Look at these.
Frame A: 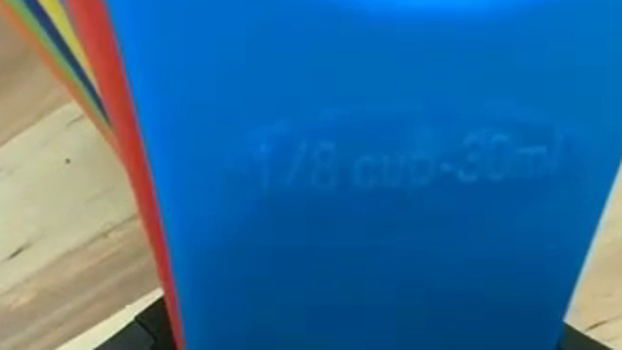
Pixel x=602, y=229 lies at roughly 15.0 centimeters from the camera.
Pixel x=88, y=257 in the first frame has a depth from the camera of 12.8 centimeters.
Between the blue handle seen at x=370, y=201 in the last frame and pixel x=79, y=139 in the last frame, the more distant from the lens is pixel x=79, y=139 in the last frame.
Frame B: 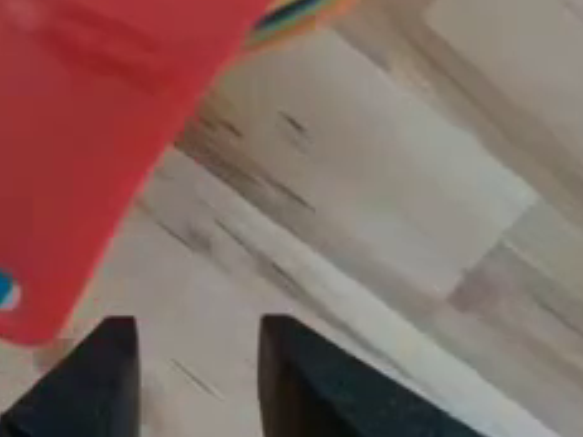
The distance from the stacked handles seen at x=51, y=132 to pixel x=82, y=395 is 6.2 centimeters.
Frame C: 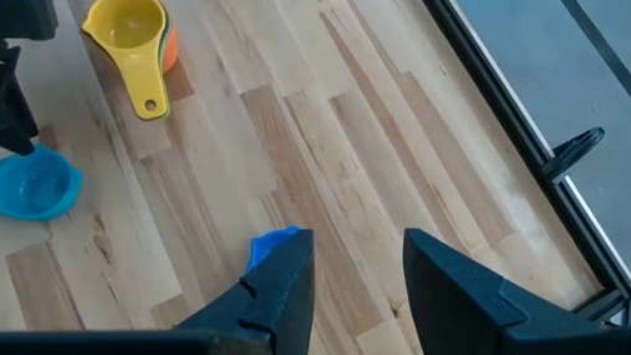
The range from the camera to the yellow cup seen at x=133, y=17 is 43.1 centimeters.
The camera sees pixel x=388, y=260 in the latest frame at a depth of 42.7 centimeters.
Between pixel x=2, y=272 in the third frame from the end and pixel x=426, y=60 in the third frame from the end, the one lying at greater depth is pixel x=2, y=272 in the third frame from the end.
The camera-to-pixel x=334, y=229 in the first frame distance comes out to 4.8 centimeters.
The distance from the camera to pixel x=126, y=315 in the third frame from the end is 13.5 centimeters.
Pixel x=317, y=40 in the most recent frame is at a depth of 49.7 centimeters.
